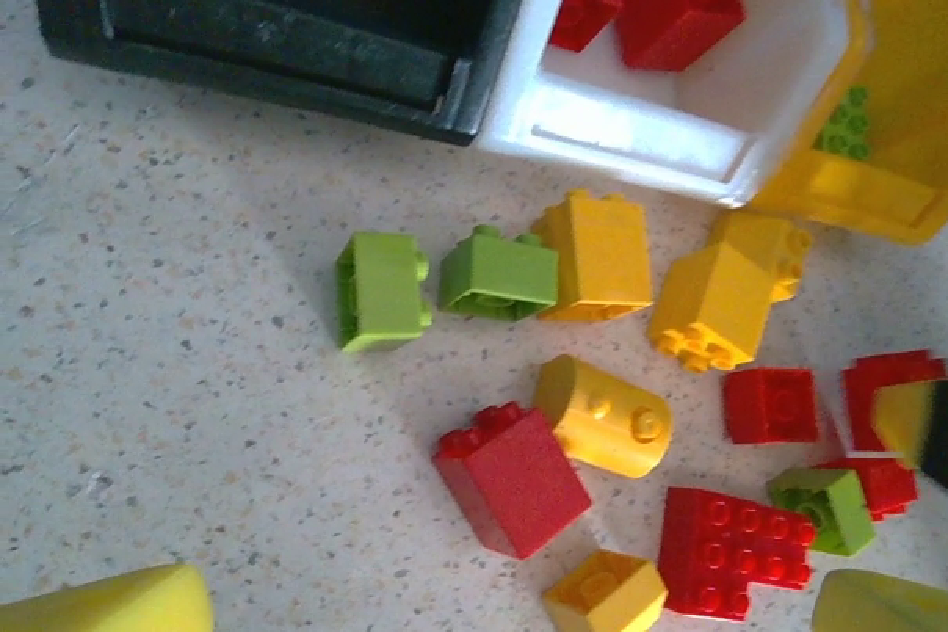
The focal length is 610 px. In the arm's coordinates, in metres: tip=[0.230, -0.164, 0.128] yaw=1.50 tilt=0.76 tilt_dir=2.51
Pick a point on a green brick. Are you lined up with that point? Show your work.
Green brick: at (826, 494)
Where the gripper would land if lowered vertically: (347, 529)
Gap right in the image ≈ 0.191 m
Gap up in the image ≈ 0.010 m
Image right, in the arm's axes = (cos(yaw), sin(yaw)) = (cos(1.50), sin(1.50)) = (0.071, 0.997)
Image up, in the arm's axes = (-sin(yaw), cos(yaw)) = (-0.997, 0.071)
Move = gap right × image right + gap up × image up = 0.191 × (0.071, 0.997) + 0.010 × (-0.997, 0.071) = (0.004, 0.191) m
Goal = tip + move = (0.230, -0.164) + (0.004, 0.191) = (0.234, 0.027) m
Length of the move = √(0.004² + 0.191²) = 0.191 m
Lined up (within 0.02 m)? 0.191 ≥ 0.02, so no
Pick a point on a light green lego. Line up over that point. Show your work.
Light green lego: at (495, 278)
Where the gripper would land if lowered vertically: (347, 529)
Gap right in the image ≈ 0.037 m
Gap up in the image ≈ 0.081 m
Image right, in the arm's axes = (cos(yaw), sin(yaw)) = (cos(1.50), sin(1.50)) = (0.071, 0.997)
Image up, in the arm's axes = (-sin(yaw), cos(yaw)) = (-0.997, 0.071)
Move = gap right × image right + gap up × image up = 0.037 × (0.071, 0.997) + 0.081 × (-0.997, 0.071) = (-0.078, 0.043) m
Goal = tip + move = (0.230, -0.164) + (-0.078, 0.043) = (0.152, -0.121) m
Length of the move = √((-0.078)² + 0.043²) = 0.089 m
Lined up before the move (within 0.02 m)? 0.089 ≥ 0.02, so no
